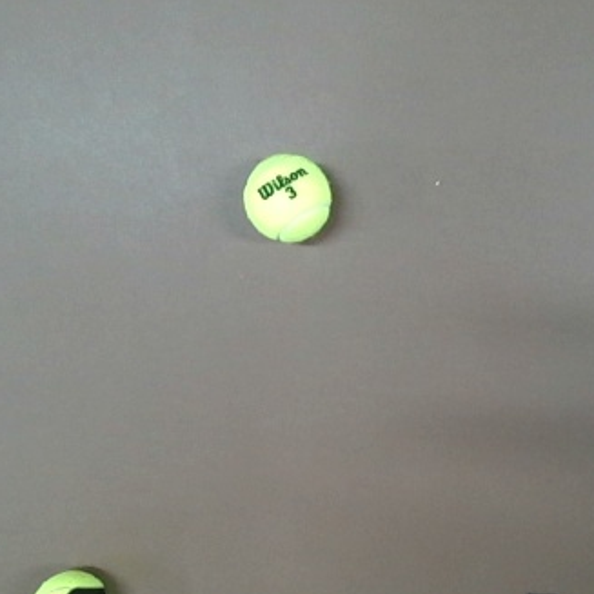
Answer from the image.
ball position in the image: (287, 197)
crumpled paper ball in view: False.
